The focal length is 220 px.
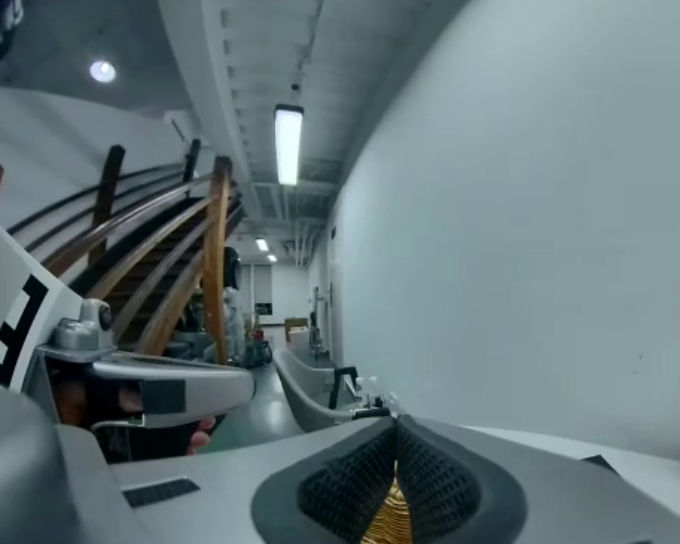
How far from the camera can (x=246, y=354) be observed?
323.4 centimetres

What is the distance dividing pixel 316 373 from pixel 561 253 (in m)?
1.046

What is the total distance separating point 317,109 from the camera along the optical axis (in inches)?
76.83

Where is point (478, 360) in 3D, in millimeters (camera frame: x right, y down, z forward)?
(385, 247, 524)

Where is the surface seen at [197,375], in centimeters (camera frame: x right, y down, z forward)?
(-8.9, 5.8, 12.2)

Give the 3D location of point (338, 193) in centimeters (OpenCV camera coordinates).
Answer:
(-4.0, -102.1, 298.4)

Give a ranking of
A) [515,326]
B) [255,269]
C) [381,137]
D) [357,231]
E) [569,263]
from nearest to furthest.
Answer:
[569,263] → [515,326] → [381,137] → [357,231] → [255,269]

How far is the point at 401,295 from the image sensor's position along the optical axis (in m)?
1.064

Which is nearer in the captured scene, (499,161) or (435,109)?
(499,161)

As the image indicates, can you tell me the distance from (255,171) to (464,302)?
3.334 metres

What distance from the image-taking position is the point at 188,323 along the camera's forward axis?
2.443 metres

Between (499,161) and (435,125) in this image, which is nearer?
(499,161)

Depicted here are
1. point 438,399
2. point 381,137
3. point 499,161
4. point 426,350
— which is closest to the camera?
point 499,161

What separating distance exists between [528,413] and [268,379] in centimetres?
300.2

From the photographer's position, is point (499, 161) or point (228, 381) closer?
point (228, 381)

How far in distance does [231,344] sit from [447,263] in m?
2.907

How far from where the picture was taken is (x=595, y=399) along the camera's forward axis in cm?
19.6

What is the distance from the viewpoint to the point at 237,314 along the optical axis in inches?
117.84

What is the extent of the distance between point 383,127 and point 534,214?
4.472 ft

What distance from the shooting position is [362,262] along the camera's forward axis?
5.793 feet

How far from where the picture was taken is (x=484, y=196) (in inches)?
21.68

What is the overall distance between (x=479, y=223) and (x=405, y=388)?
82.3 cm

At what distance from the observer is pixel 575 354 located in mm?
261
